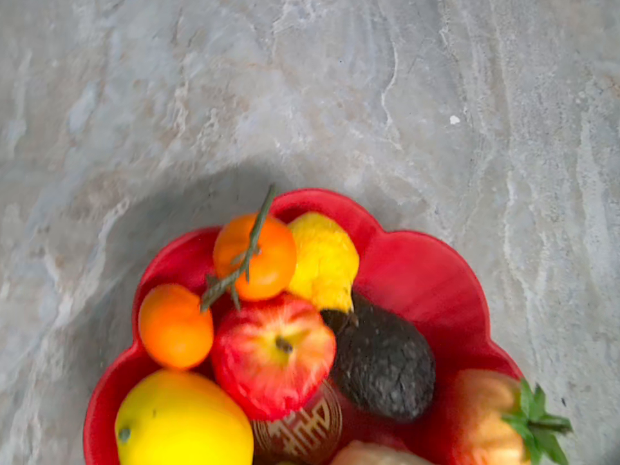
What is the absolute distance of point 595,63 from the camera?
0.449 m

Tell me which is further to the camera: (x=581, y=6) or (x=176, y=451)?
(x=581, y=6)

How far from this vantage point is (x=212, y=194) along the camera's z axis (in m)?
0.304

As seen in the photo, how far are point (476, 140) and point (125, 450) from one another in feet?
1.105

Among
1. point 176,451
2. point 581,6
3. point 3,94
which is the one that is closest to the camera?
point 176,451

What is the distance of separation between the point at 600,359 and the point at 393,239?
0.664ft

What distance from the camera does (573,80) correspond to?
43.7 centimetres

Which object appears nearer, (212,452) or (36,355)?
(212,452)

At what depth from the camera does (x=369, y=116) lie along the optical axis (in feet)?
1.192

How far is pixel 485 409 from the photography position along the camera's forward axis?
0.242m

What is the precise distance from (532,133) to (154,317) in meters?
0.340

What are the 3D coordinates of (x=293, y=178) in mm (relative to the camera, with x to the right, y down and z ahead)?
(-16, -35, 327)

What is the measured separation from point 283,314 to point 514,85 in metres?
0.297

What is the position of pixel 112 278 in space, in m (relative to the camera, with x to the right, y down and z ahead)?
(-0.131, 0.028, 0.265)

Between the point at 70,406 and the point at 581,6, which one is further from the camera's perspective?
the point at 581,6

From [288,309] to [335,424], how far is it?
0.331 ft

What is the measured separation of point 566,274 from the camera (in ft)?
1.244

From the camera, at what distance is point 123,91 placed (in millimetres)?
304

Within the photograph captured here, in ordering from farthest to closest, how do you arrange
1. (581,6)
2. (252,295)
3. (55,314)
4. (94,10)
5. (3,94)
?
(581,6), (94,10), (3,94), (55,314), (252,295)

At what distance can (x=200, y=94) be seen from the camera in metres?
0.323

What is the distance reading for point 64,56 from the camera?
297 mm

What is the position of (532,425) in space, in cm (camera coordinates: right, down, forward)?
(11.4, 9.7, 24.7)

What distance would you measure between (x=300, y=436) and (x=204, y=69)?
25.4cm
